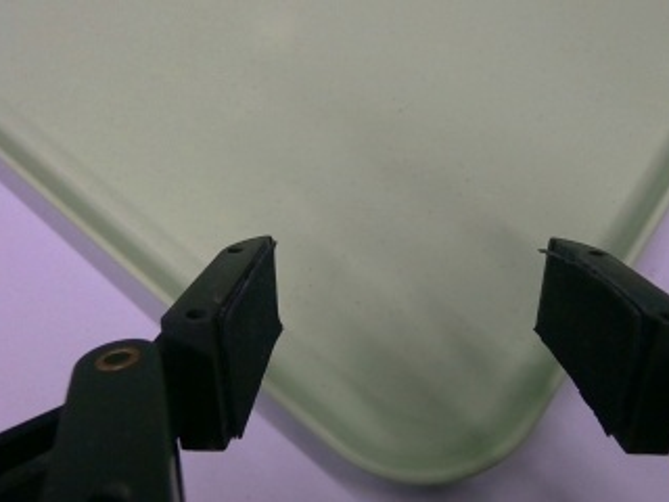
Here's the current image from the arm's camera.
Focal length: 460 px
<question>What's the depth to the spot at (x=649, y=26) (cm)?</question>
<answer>~15.3 cm.</answer>
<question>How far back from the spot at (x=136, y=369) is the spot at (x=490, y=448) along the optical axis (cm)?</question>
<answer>~5.2 cm.</answer>
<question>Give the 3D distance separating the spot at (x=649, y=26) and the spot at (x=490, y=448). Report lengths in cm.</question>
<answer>~15.5 cm.</answer>
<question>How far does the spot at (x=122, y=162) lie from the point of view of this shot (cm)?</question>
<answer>~16.9 cm.</answer>
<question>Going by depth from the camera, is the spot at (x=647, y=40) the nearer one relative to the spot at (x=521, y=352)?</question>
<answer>No.</answer>
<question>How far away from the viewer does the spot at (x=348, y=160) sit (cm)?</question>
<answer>~15.4 cm.</answer>
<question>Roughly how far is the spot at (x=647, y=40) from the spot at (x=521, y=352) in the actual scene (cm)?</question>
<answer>~12.1 cm.</answer>
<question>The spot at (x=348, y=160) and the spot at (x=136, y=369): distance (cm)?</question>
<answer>~10.6 cm.</answer>
